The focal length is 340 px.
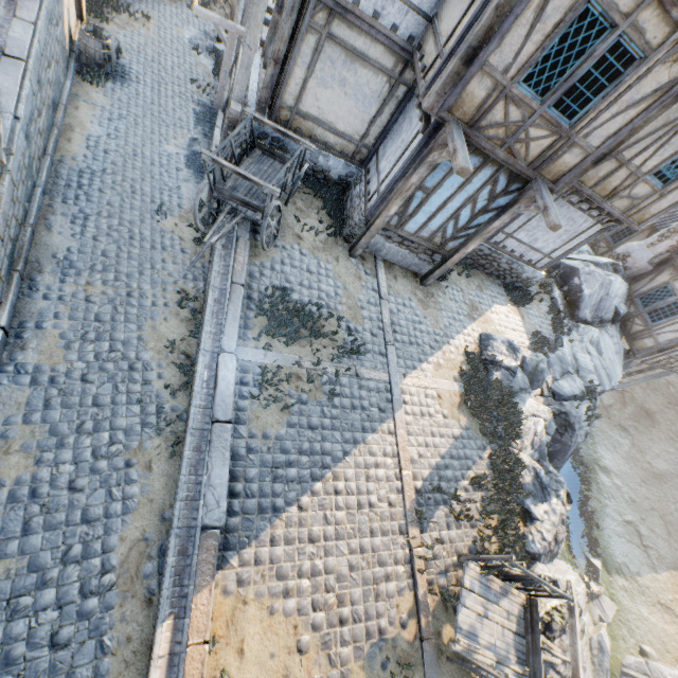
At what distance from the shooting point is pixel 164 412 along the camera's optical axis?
22.4ft

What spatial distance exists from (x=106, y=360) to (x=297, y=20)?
852 cm

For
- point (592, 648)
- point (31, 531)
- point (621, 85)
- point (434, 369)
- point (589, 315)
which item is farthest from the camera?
point (592, 648)

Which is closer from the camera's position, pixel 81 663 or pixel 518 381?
pixel 81 663

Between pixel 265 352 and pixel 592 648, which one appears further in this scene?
pixel 592 648

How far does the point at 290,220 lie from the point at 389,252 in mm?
3063

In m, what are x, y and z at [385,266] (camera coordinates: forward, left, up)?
(10.34, -1.41, 2.21)

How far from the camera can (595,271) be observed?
48.6 ft

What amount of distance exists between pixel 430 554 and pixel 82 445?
22.9ft

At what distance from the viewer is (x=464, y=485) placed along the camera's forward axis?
8188mm

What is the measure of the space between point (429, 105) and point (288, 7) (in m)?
3.74

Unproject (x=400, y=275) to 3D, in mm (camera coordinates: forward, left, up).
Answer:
(10500, -1920, 1952)

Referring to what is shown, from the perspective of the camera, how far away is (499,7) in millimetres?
5312

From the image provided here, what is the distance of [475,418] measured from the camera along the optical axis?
30.7 ft

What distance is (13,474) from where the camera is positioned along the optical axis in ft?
17.4

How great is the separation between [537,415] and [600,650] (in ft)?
62.0

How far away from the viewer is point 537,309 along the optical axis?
1377 centimetres

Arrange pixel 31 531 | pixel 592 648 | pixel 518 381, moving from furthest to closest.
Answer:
pixel 592 648 → pixel 518 381 → pixel 31 531

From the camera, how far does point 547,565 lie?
8547 mm

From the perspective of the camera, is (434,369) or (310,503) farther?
(434,369)

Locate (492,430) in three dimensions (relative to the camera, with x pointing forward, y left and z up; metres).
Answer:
(9.20, -4.16, -2.49)

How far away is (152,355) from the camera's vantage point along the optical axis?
7383 millimetres

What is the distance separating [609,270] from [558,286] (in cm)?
324
